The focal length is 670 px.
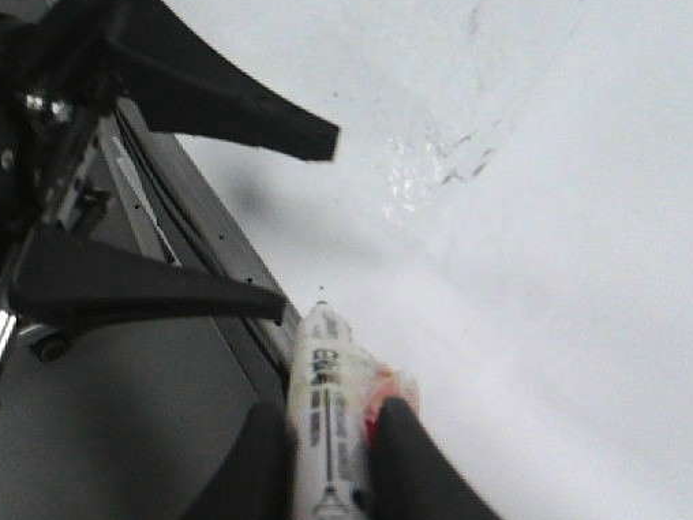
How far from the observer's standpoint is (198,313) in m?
0.195

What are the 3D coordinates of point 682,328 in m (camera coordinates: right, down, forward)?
(0.105, 0.021, 0.213)

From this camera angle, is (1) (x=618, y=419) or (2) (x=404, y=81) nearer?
(1) (x=618, y=419)

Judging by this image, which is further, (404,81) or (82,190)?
(404,81)

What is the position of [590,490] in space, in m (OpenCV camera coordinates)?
(0.080, 0.076, 0.221)

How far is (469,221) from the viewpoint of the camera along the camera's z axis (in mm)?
263

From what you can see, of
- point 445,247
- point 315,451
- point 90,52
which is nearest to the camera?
point 315,451

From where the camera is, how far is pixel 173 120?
23.3 cm

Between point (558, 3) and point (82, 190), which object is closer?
point (82, 190)

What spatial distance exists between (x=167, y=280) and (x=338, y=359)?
8.1cm

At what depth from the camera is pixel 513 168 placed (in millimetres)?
256

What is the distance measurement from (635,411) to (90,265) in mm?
172

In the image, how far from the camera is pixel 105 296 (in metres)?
0.179

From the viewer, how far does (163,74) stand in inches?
7.90

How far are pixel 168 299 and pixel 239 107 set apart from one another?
0.213ft

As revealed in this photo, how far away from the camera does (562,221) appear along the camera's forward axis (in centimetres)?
24.1

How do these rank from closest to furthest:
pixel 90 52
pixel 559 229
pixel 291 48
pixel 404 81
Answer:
pixel 90 52 < pixel 559 229 < pixel 404 81 < pixel 291 48

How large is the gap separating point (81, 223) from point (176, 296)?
4.7 centimetres

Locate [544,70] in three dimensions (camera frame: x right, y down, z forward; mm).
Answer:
(74, -71, 255)

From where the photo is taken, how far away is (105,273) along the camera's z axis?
7.07 inches

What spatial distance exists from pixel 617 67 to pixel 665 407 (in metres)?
0.117

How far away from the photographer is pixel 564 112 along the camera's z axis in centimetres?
24.7

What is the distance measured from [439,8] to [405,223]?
0.092 metres
